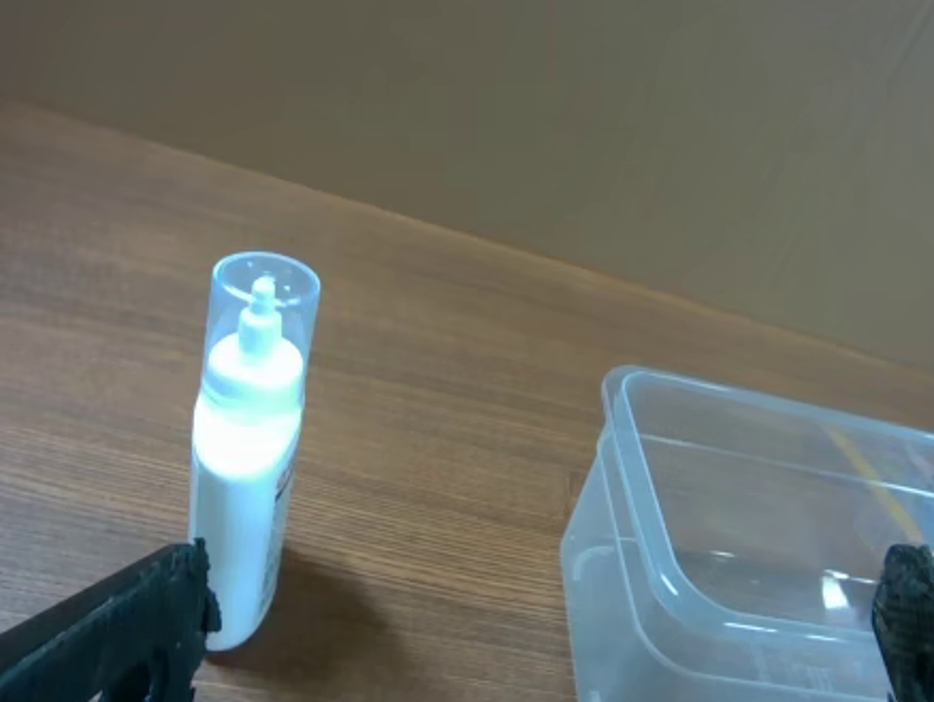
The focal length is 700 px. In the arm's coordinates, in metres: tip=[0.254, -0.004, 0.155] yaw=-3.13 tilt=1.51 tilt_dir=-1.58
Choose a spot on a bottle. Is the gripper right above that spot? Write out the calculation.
Bottle: pixel (263, 297)
Where the gripper would land: below the image
Gap right in the image ≈ -0.073 m
Gap up in the image ≈ 0.111 m
Image right, in the arm's axes = (cos(yaw), sin(yaw)) = (cos(-3.13), sin(-3.13)) = (-1.000, -0.012)
Image up, in the arm's axes = (-sin(yaw), cos(yaw)) = (0.012, -1.000)
Move = gap right · image right + gap up · image up = -0.073 · (-1.000, -0.012) + 0.111 · (0.012, -1.000) = (0.074, -0.110) m
Target = tip + move = (0.254, -0.004) + (0.074, -0.110) = (0.328, -0.114) m
Length of the move = √(0.074² + (-0.110)²) = 0.133 m
Lined up (within 0.02 m)? 0.133 ≥ 0.02, so no
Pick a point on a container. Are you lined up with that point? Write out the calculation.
Container: pixel (755, 491)
Where the gripper would land: below the image
Gap right in the image ≈ 0.150 m
Gap up in the image ≈ 0.194 m
Image right, in the arm's axes = (cos(yaw), sin(yaw)) = (cos(-3.13), sin(-3.13)) = (-1.000, -0.012)
Image up, in the arm's axes = (-sin(yaw), cos(yaw)) = (0.012, -1.000)
Move = gap right · image right + gap up · image up = 0.150 · (-1.000, -0.012) + 0.194 · (0.012, -1.000) = (-0.148, -0.196) m
Target = tip + move = (0.254, -0.004) + (-0.148, -0.196) = (0.106, -0.200) m
Length of the move = √((-0.148)² + (-0.196)²) = 0.246 m
Lined up (within 0.02 m)? 0.246 ≥ 0.02, so no
